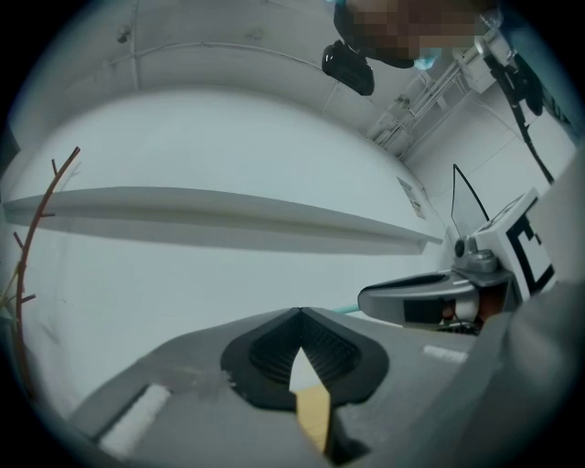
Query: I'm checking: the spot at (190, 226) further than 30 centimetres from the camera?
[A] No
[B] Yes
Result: [B] Yes
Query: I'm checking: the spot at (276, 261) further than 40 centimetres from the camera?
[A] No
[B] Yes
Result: [B] Yes
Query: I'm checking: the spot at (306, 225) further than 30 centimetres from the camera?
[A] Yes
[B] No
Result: [A] Yes
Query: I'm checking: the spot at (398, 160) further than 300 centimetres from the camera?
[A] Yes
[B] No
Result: [B] No
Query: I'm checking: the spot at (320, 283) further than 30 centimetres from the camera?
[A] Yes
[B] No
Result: [A] Yes
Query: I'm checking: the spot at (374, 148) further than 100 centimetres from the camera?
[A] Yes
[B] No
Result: [A] Yes
